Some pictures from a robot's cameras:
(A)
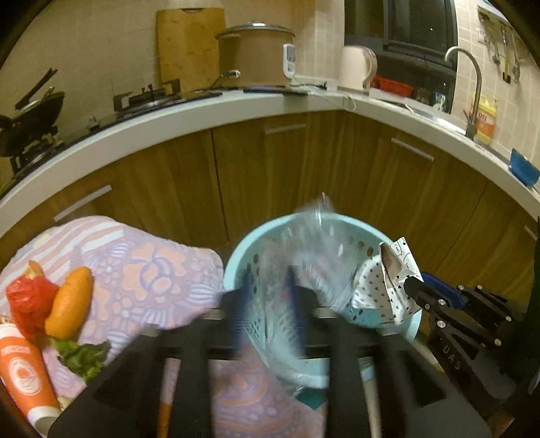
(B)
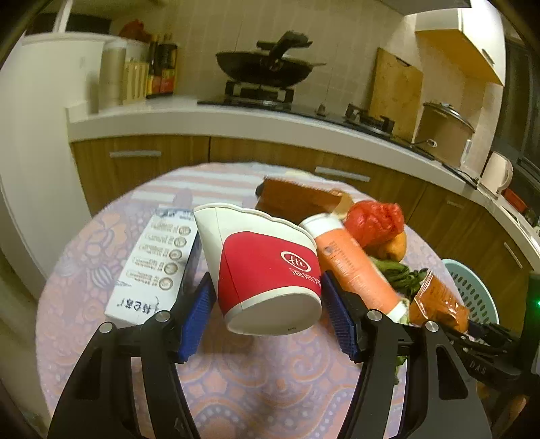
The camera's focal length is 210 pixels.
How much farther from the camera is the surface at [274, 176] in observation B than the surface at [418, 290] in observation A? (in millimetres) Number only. 236
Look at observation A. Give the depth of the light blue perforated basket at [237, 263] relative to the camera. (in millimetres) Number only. 266
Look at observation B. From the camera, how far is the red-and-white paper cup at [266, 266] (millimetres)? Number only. 96
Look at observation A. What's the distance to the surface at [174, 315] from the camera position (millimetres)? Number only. 156
